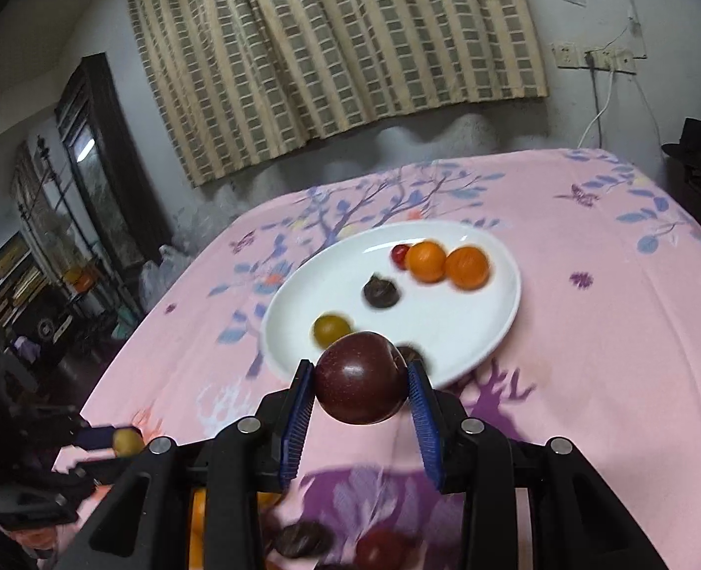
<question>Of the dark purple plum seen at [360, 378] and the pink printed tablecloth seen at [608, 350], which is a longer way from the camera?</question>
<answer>My answer is the pink printed tablecloth.</answer>
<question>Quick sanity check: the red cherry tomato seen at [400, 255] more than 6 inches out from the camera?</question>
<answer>yep</answer>
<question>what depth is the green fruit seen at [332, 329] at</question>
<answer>25.8 centimetres from the camera.</answer>
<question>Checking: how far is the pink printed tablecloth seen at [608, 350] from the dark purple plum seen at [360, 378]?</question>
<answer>approx 20.9 centimetres</answer>
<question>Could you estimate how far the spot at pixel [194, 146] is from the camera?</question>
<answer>110.0 centimetres.</answer>
